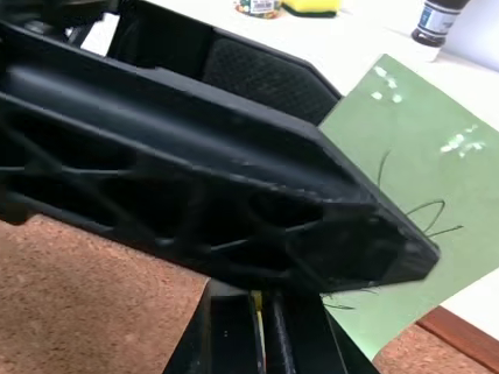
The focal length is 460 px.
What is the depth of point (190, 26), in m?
0.108
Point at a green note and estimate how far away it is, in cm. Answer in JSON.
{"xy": [482, 198], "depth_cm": 8.2}
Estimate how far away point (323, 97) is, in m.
0.105
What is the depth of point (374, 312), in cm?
9.8
